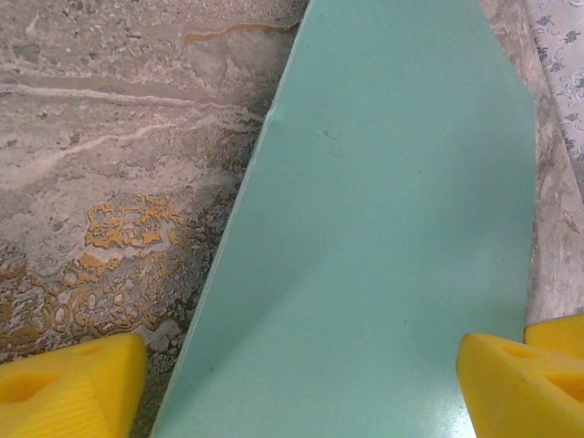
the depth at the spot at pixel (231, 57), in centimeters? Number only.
12.6
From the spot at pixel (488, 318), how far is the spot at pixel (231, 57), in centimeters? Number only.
20.3
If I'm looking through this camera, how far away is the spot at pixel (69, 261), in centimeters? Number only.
9.0
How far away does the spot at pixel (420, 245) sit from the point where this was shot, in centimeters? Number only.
16.8
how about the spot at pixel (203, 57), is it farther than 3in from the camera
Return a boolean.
true
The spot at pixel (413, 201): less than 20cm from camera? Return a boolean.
true
